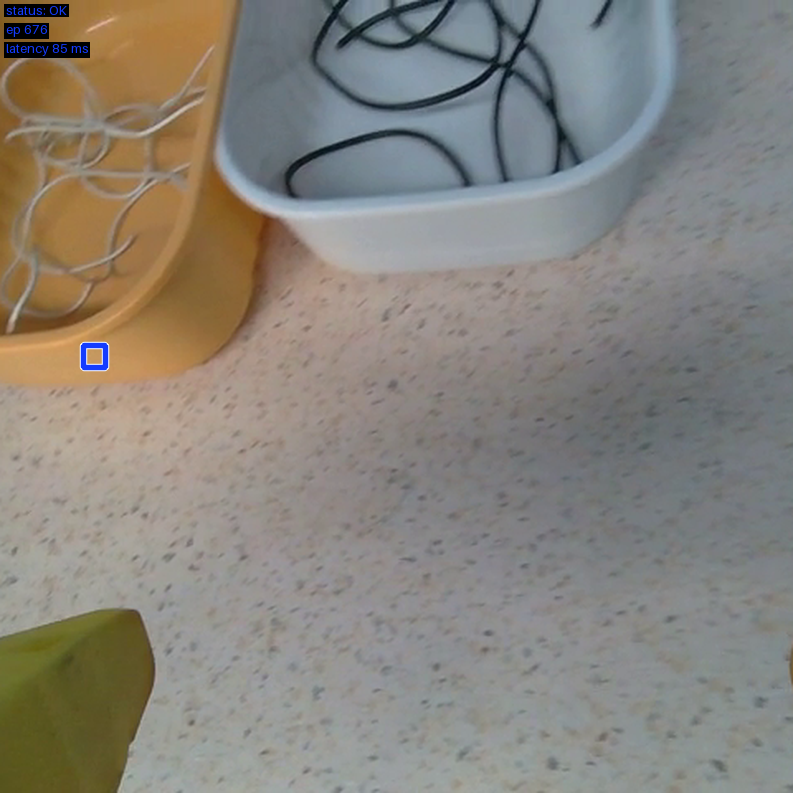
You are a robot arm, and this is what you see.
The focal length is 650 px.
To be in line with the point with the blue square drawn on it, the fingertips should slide 5.3 inches left.
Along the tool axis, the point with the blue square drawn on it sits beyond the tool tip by 5.7 inches.
